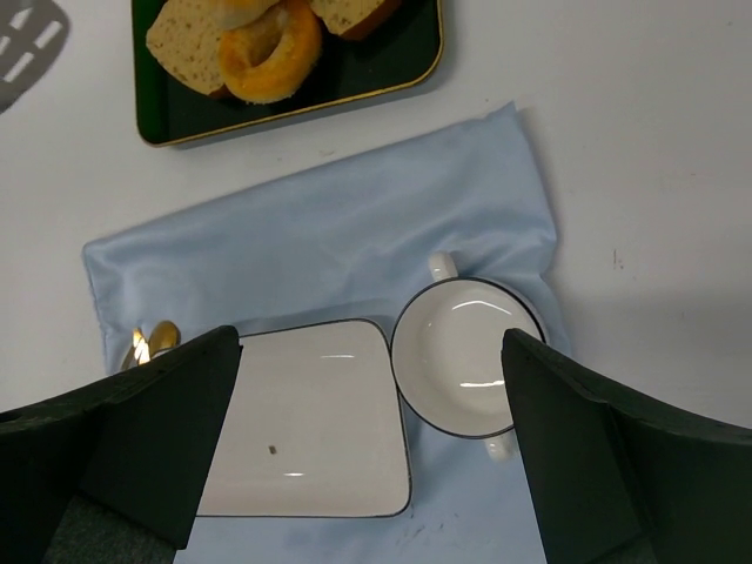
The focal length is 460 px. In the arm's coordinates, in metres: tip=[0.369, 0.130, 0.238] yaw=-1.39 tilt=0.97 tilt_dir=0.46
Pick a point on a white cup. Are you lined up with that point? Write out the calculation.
White cup: pixel (450, 329)
Spot straight below the gripper: (485, 317)
Offset right in the picture ≈ -0.026 m
Offset up in the picture ≈ -0.009 m
Picture right, in the arm's axes = (cos(yaw), sin(yaw)) = (cos(-1.39), sin(-1.39)) = (0.180, -0.984)
Picture up, in the arm's axes = (-sin(yaw), cos(yaw)) = (0.984, 0.180)
Move = offset right × picture right + offset up × picture up = -0.026 × (0.180, -0.984) + (-0.009) × (0.984, 0.180) = (-0.014, 0.024) m
Goal = tip + move = (0.369, 0.130) + (-0.014, 0.024) = (0.355, 0.154) m
Length of the move = √((-0.014)² + 0.024²) = 0.028 m
Lined up (within 0.02 m)? 0.028 ≥ 0.02, so no
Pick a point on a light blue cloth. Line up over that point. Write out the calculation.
Light blue cloth: pixel (333, 241)
Spot straight below the gripper: (485, 317)
Offset right in the picture ≈ -0.129 m
Offset up in the picture ≈ 0.062 m
Picture right, in the arm's axes = (cos(yaw), sin(yaw)) = (cos(-1.39), sin(-1.39)) = (0.180, -0.984)
Picture up, in the arm's axes = (-sin(yaw), cos(yaw)) = (0.984, 0.180)
Move = offset right × picture right + offset up × picture up = -0.129 × (0.180, -0.984) + 0.062 × (0.984, 0.180) = (0.038, 0.138) m
Goal = tip + move = (0.369, 0.130) + (0.038, 0.138) = (0.407, 0.268) m
Length of the move = √(0.038² + 0.138²) = 0.143 m
Lined up to begin with (within 0.02 m)? 0.143 ≥ 0.02, so no
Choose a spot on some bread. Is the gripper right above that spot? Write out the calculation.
Bread: pixel (350, 20)
Spot straight below the gripper: (485, 317)
Offset right in the picture ≈ -0.099 m
Offset up in the picture ≈ 0.235 m
Picture right, in the arm's axes = (cos(yaw), sin(yaw)) = (cos(-1.39), sin(-1.39)) = (0.180, -0.984)
Picture up, in the arm's axes = (-sin(yaw), cos(yaw)) = (0.984, 0.180)
Move = offset right × picture right + offset up × picture up = -0.099 × (0.180, -0.984) + 0.235 × (0.984, 0.180) = (0.213, 0.140) m
Goal = tip + move = (0.369, 0.130) + (0.213, 0.140) = (0.582, 0.270) m
Length of the move = √(0.213² + 0.140²) = 0.255 m
Lined up (within 0.02 m)? 0.255 ≥ 0.02, so no
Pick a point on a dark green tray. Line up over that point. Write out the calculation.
Dark green tray: pixel (401, 53)
Spot straight below the gripper: (485, 317)
Offset right in the picture ≈ -0.068 m
Offset up in the picture ≈ 0.214 m
Picture right, in the arm's axes = (cos(yaw), sin(yaw)) = (cos(-1.39), sin(-1.39)) = (0.180, -0.984)
Picture up, in the arm's axes = (-sin(yaw), cos(yaw)) = (0.984, 0.180)
Move = offset right × picture right + offset up × picture up = -0.068 × (0.180, -0.984) + 0.214 × (0.984, 0.180) = (0.198, 0.105) m
Goal = tip + move = (0.369, 0.130) + (0.198, 0.105) = (0.567, 0.235) m
Length of the move = √(0.198² + 0.105²) = 0.224 m
Lined up to begin with (within 0.02 m)? 0.224 ≥ 0.02, so no
